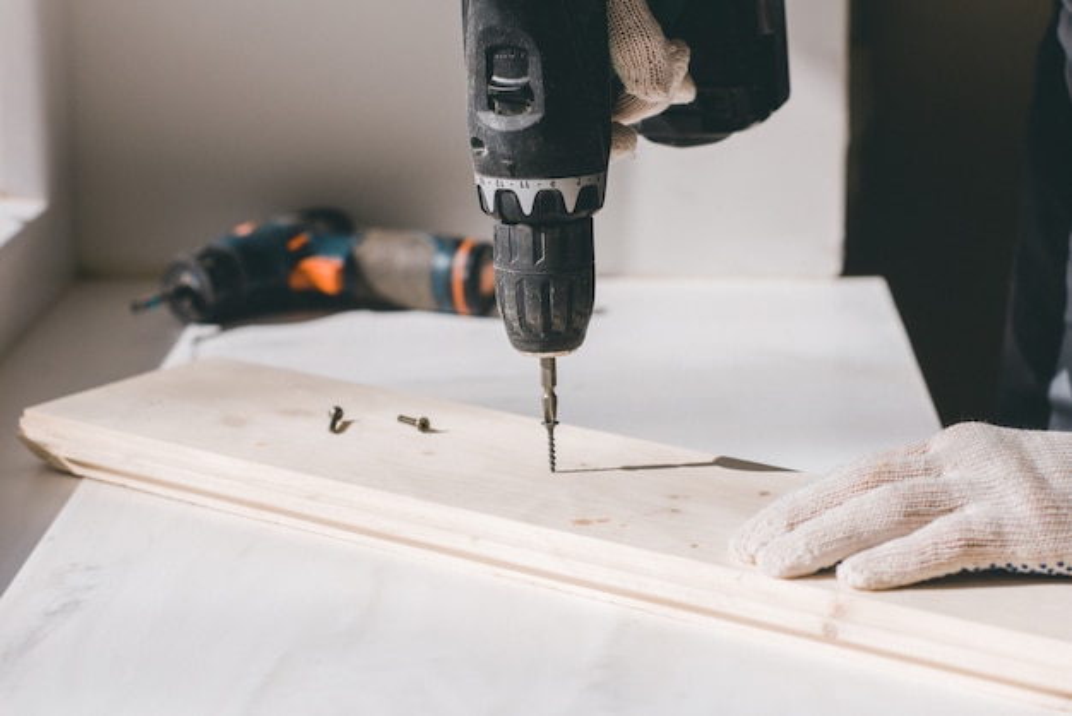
estimated width of the orange and black drill at 326,271 = 0.07 meters
the orange and black drill at 326,271 z-depth = 1.44 meters
